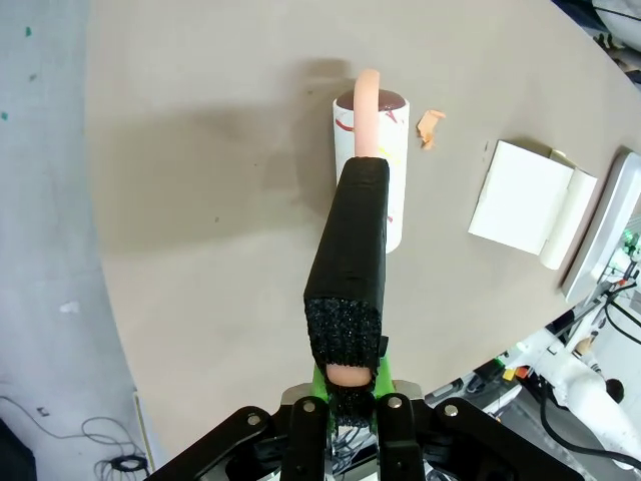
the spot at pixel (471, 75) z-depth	260 millimetres
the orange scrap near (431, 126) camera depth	266 millimetres
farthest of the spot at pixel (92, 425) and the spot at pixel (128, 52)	The spot at pixel (92, 425)
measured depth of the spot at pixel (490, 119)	296 millimetres
